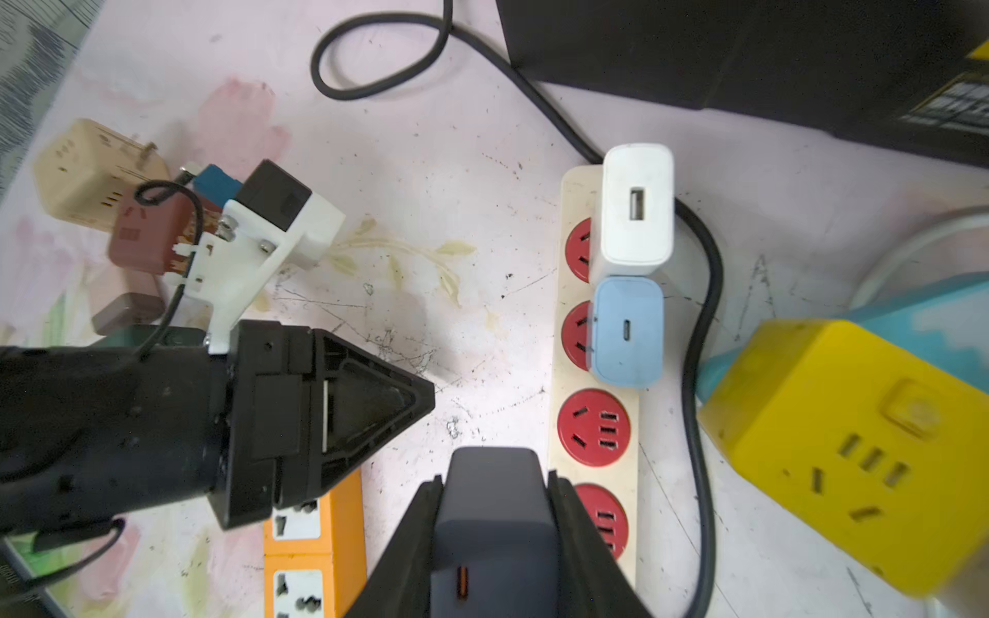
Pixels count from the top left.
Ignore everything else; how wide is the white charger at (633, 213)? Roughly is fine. Around 29 mm.
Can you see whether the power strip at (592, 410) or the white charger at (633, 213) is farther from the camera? The power strip.
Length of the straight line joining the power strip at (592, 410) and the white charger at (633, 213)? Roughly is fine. Around 97 mm.
